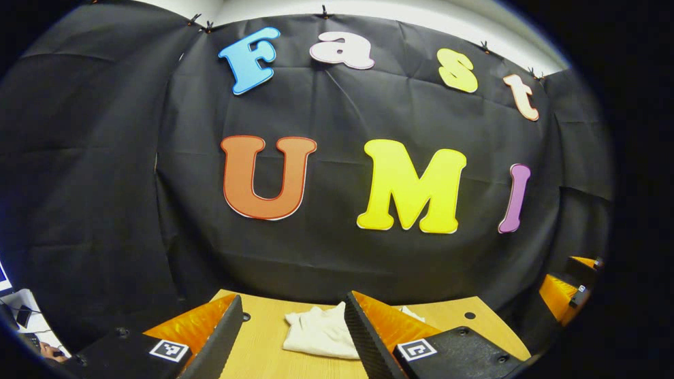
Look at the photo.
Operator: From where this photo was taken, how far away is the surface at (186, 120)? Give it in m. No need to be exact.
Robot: 0.62 metres
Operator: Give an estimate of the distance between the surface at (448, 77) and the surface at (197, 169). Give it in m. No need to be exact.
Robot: 1.08 metres
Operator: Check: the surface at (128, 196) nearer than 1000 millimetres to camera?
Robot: yes
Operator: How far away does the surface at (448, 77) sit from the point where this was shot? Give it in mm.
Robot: 723 millimetres
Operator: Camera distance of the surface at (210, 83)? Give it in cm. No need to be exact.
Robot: 66 centimetres
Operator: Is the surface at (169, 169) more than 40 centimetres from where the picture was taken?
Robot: yes
